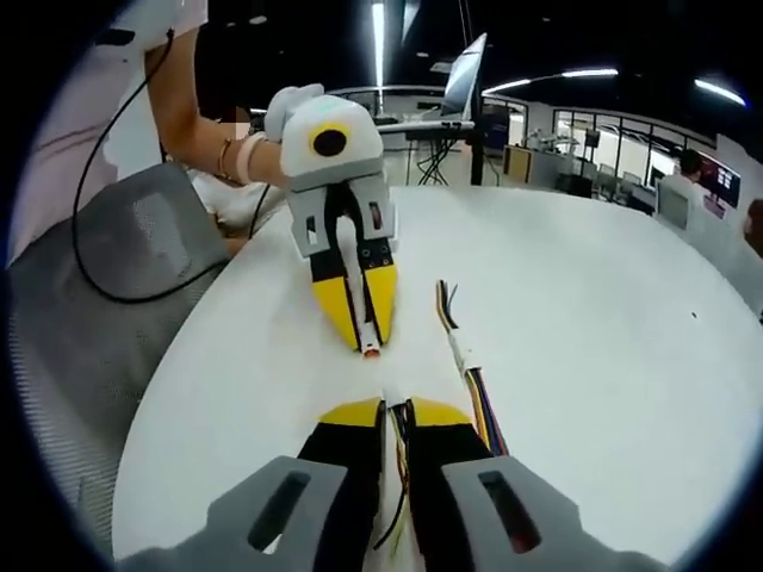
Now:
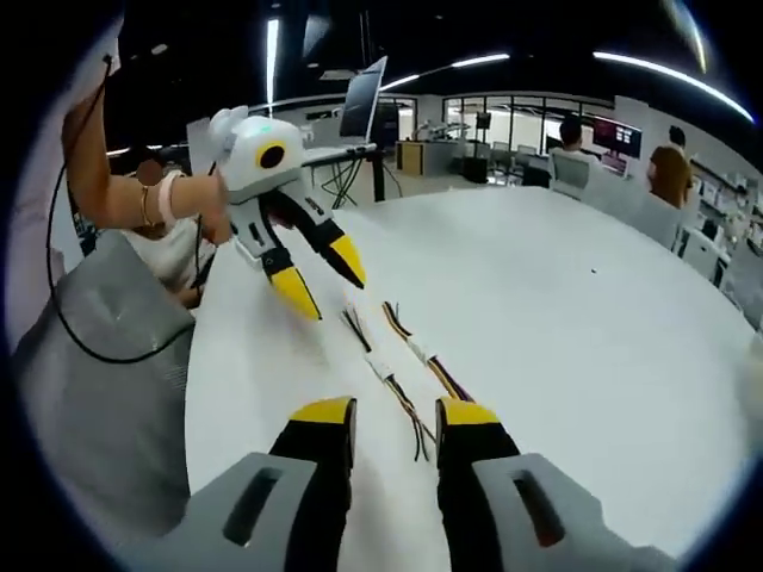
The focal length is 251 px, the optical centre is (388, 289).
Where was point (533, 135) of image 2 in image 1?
[639, 163]
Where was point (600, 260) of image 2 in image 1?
[696, 304]
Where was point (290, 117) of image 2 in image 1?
[400, 103]
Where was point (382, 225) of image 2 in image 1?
[466, 207]
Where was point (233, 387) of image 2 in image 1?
[229, 329]
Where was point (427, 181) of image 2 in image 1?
[529, 187]
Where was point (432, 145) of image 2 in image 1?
[540, 155]
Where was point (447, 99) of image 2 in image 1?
[558, 111]
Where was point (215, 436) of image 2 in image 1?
[187, 371]
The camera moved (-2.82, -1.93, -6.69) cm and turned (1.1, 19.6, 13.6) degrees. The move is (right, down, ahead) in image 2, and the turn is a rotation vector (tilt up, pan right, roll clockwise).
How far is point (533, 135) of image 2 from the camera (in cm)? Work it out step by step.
Same point in image 1: (639, 163)
Lens distortion: too large to triangulate
Depth by eye ≈ 396.0 cm
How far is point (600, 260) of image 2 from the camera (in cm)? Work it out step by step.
Same point in image 1: (696, 304)
Lens distortion: too large to triangulate
Depth by eye ≈ 36.8 cm
